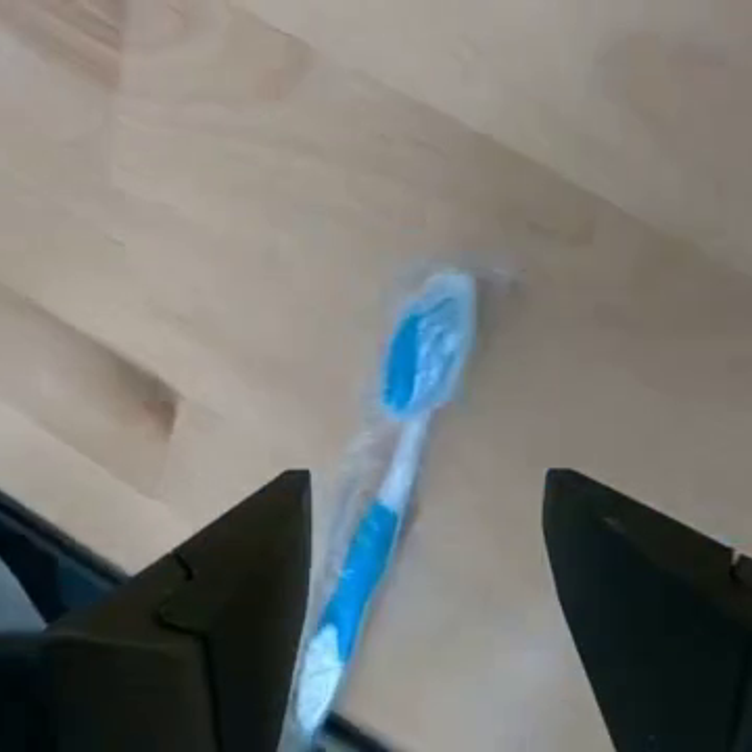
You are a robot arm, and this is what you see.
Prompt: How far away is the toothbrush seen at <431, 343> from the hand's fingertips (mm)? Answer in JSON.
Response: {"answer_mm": 47}

